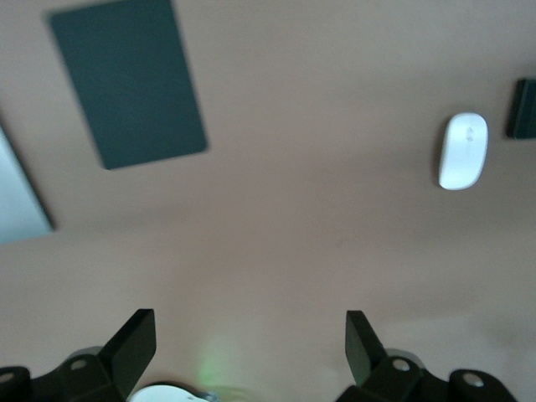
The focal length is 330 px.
Please give the horizontal and the vertical move that line up the jaws with the mouse located at (462, 151).
Go 11.1 inches right and 4.4 inches up.
How far in front of the end effector tip, along its axis, is the mouse located at (462, 151)?
12.0 inches or so.
